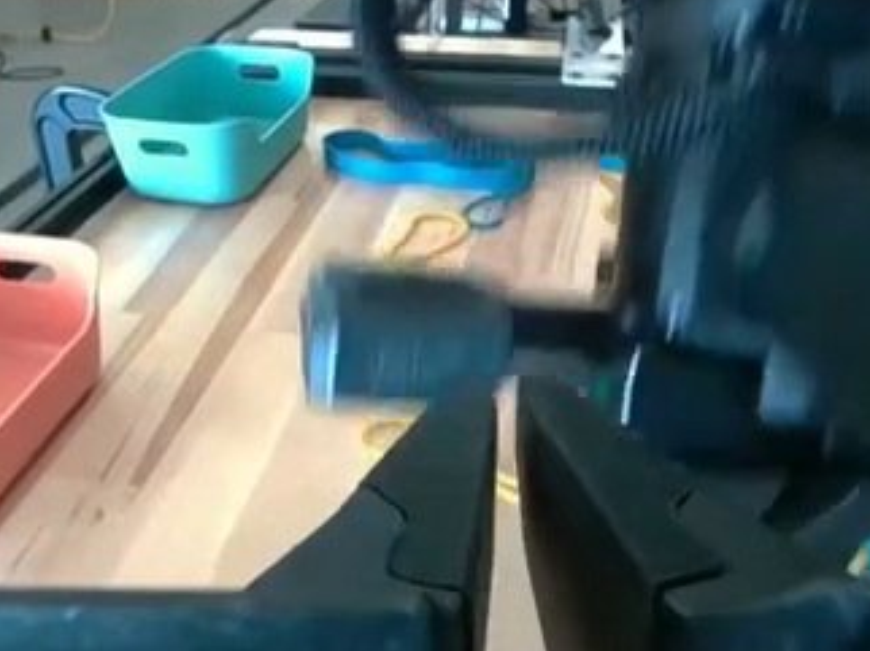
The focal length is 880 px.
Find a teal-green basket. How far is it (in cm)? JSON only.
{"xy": [171, 144], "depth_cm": 53.2}
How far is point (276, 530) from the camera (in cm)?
32.8
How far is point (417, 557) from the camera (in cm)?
6.2
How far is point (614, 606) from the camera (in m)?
0.07
